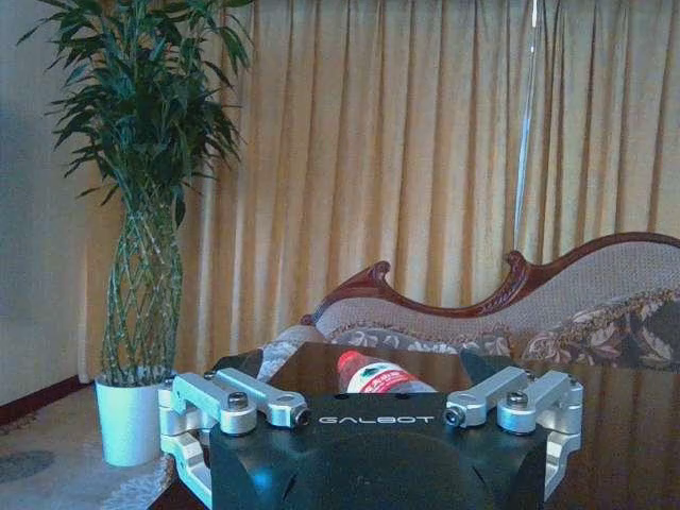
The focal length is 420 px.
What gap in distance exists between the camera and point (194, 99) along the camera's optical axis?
1.72 meters

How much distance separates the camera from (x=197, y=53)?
1871mm

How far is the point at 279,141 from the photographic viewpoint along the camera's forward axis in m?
2.37

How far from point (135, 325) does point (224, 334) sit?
1.950 feet

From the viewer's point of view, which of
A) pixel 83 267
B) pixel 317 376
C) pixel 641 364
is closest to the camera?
pixel 317 376

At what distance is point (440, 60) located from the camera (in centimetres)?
226.6

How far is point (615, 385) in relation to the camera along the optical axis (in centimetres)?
53.4

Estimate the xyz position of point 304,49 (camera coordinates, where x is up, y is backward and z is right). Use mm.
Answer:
(1191, -2338, -217)

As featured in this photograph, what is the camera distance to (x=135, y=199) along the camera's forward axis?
1.73m

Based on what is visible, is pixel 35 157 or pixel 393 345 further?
pixel 35 157

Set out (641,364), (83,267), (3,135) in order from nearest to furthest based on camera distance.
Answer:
(641,364), (3,135), (83,267)

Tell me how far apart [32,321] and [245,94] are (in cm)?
167.1

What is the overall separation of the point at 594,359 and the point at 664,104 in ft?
5.27

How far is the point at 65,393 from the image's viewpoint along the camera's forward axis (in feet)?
7.74

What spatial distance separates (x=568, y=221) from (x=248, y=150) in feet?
5.97

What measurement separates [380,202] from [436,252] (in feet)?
1.35

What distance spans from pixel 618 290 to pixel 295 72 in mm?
1929

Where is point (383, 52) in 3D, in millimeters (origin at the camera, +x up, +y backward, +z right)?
(1153, -2298, 222)

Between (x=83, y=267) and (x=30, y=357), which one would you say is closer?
(x=30, y=357)

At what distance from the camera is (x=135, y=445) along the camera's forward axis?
1.72 m

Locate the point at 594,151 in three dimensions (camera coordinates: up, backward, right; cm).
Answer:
(58.9, -222.6, 134.9)

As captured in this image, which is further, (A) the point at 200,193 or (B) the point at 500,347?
(A) the point at 200,193

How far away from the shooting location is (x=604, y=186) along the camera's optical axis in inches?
87.54
